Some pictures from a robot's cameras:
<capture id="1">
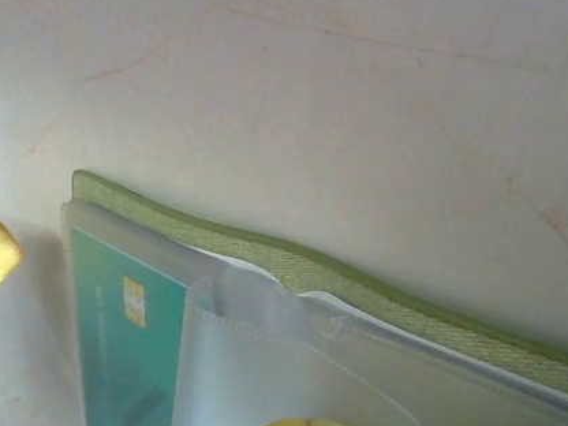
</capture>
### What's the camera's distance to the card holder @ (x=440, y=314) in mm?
83

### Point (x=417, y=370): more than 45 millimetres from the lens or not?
Yes

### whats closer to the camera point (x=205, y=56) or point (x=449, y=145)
point (x=449, y=145)

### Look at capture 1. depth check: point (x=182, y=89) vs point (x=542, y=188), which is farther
point (x=182, y=89)

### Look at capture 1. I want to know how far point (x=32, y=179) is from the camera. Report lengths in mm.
169

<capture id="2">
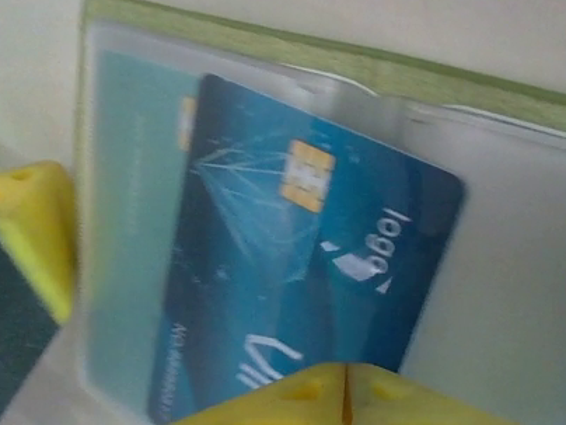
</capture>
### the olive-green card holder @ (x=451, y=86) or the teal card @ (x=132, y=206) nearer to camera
olive-green card holder

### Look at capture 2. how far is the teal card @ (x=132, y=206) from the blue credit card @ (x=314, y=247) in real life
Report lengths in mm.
57

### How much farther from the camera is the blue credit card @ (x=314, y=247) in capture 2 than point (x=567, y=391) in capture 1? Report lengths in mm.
31

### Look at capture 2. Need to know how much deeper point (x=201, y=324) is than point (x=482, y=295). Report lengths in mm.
37

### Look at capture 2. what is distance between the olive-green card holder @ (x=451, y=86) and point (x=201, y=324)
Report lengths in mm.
76

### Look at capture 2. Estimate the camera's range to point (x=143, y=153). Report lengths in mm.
134

